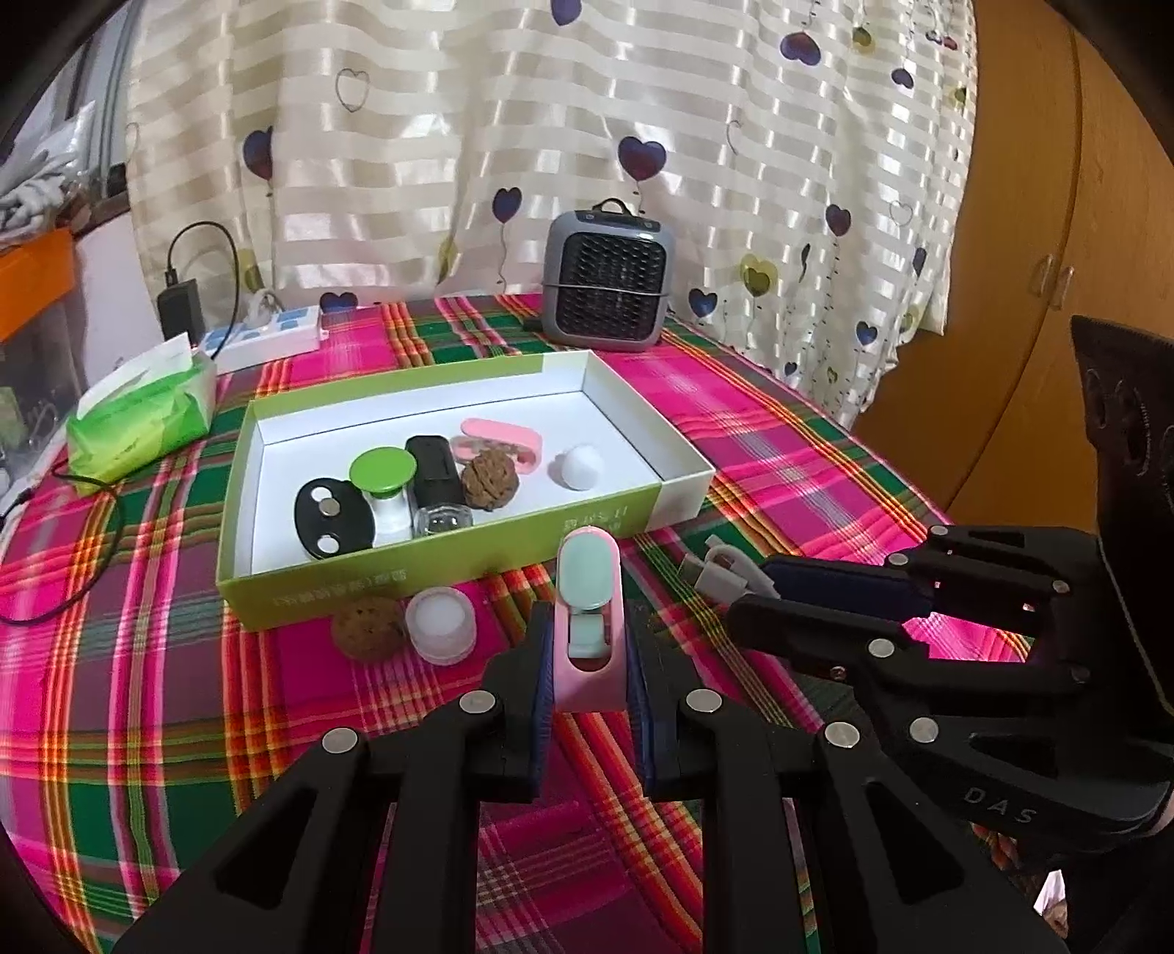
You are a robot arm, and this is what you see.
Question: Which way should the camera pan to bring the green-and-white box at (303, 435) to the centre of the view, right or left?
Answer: left

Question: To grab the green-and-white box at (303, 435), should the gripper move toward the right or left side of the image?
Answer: left

